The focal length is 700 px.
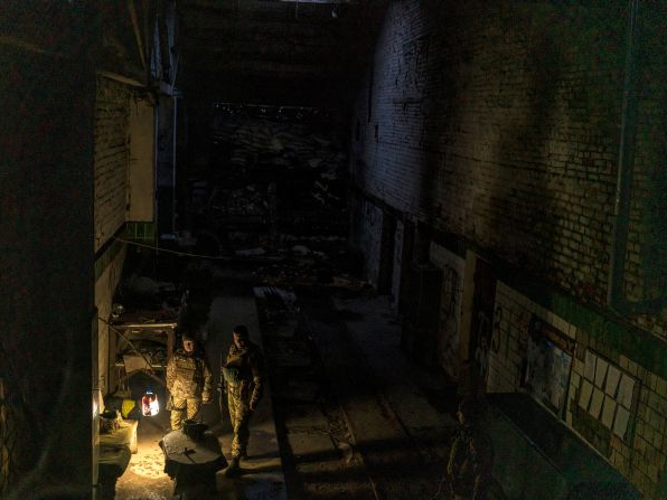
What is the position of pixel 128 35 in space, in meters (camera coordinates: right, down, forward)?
(-2.93, -3.07, 9.97)

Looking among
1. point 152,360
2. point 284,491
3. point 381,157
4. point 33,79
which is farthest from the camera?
point 381,157

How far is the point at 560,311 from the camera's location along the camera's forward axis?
27.3 ft

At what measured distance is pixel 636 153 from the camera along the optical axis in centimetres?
684

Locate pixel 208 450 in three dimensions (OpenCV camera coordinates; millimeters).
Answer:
(-1421, 2281, 7964)

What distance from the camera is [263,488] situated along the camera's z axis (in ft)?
27.1

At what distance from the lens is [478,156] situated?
1149cm

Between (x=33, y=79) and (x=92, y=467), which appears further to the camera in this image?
(x=92, y=467)

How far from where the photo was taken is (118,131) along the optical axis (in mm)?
11392

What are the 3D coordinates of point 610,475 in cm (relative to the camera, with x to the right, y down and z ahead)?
(262, 214, 663)

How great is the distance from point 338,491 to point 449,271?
538 cm

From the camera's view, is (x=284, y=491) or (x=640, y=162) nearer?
(x=640, y=162)

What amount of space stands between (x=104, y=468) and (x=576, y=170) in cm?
621

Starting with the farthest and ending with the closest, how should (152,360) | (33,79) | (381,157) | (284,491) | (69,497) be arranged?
(381,157)
(152,360)
(284,491)
(69,497)
(33,79)

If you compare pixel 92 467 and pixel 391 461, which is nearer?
pixel 92 467

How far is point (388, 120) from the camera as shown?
1777cm

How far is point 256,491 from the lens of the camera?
322 inches

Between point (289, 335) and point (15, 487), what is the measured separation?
9.04 meters

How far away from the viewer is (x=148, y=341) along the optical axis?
34.6 ft

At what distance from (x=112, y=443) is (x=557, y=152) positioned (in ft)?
20.7

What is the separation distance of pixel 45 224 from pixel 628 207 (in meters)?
5.13

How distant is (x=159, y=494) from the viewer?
25.6 feet

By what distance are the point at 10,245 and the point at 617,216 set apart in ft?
16.6
